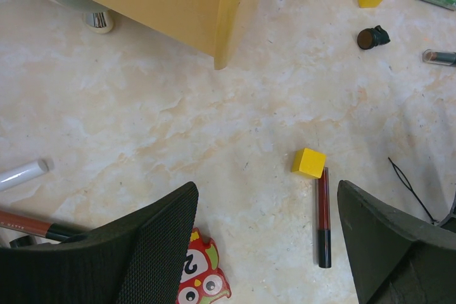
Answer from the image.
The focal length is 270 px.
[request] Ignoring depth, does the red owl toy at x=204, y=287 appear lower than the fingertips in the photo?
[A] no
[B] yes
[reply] B
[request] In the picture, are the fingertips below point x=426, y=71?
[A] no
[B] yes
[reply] B
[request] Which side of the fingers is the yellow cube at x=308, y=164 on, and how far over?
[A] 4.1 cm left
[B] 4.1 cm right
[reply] B
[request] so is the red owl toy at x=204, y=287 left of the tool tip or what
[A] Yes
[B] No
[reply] A
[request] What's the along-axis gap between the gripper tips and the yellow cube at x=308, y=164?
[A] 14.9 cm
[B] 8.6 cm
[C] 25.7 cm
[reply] B
